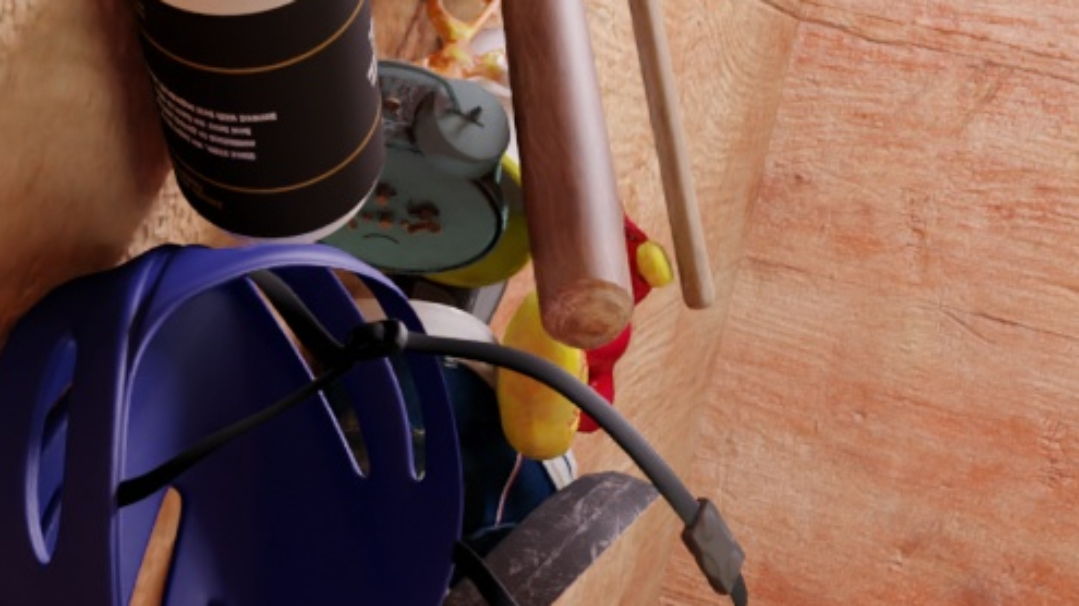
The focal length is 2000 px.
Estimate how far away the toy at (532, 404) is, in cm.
90.1
